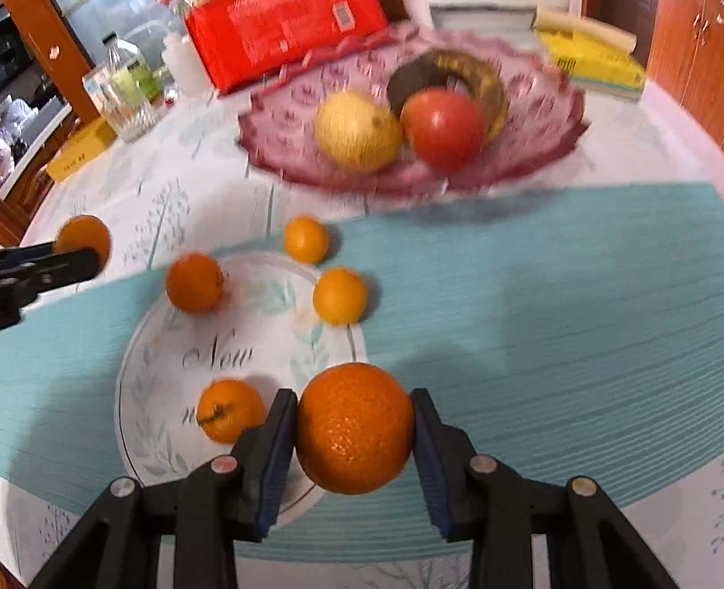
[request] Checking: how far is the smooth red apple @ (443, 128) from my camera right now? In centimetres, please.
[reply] About 21.4 centimetres
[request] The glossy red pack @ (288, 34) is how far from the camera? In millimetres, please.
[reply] About 393 millimetres
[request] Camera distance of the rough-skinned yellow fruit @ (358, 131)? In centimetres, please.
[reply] About 22.6 centimetres
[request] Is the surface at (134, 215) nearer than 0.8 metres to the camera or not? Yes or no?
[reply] Yes
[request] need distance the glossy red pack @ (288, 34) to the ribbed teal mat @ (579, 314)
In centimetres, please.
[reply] About 50.0 centimetres
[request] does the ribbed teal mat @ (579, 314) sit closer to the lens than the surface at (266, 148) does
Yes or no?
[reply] Yes
